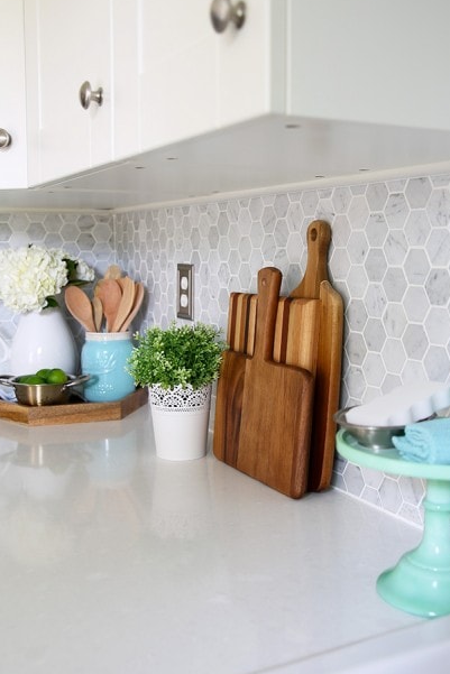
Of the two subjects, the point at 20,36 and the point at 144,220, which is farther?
the point at 144,220

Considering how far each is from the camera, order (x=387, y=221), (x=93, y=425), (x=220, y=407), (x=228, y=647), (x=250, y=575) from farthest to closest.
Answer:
(x=93, y=425) → (x=220, y=407) → (x=387, y=221) → (x=250, y=575) → (x=228, y=647)

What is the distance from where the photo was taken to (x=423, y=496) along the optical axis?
1124mm

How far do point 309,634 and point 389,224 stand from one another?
23.5 inches

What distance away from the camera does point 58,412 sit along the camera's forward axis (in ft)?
5.99

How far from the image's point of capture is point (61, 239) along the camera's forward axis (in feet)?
7.10

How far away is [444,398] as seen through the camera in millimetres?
964

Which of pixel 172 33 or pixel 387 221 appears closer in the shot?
pixel 172 33

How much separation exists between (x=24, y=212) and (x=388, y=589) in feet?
5.02

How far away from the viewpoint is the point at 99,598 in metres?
0.94

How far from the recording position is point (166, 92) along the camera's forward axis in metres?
0.85

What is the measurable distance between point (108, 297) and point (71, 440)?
49 cm

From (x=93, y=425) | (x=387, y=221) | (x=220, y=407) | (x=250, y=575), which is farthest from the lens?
(x=93, y=425)

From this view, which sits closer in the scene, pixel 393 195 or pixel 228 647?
pixel 228 647

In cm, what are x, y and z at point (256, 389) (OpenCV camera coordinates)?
(5, 9, 135)

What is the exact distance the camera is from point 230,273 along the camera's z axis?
1.64m

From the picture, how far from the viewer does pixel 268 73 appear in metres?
0.67

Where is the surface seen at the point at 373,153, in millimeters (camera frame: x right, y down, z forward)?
(180, -224, 959)

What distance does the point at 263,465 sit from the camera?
1326mm

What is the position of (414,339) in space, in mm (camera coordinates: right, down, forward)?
(273, 3, 1134)

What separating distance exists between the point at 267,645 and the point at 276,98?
1.79 feet

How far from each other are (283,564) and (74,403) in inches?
39.3

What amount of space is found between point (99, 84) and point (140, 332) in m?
1.11
